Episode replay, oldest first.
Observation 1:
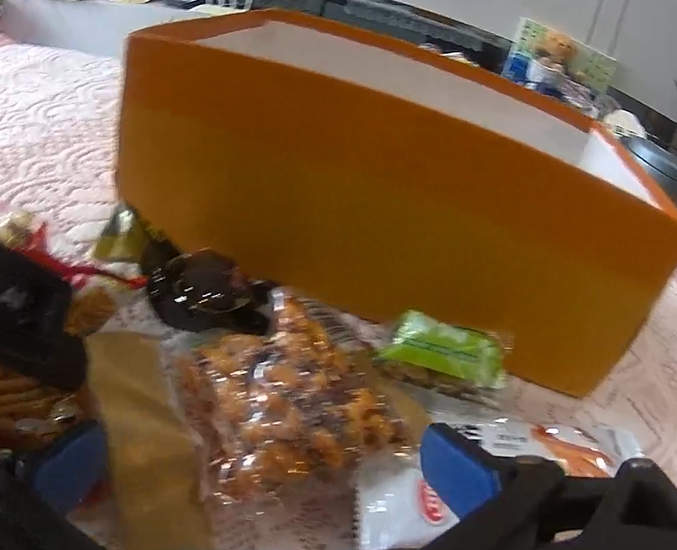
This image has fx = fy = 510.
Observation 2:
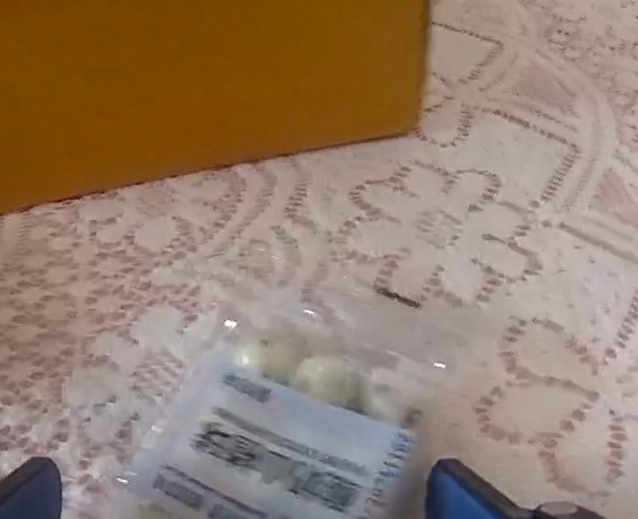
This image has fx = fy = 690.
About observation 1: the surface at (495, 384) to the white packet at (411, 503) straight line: 67 mm.
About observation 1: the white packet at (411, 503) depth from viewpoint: 166 mm.
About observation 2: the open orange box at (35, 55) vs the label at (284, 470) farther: The open orange box.
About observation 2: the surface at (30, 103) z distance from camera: 194 mm.
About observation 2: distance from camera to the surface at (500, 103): 261 mm.
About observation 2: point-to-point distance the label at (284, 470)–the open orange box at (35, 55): 135 mm.
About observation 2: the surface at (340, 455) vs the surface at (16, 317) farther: The surface at (16, 317).
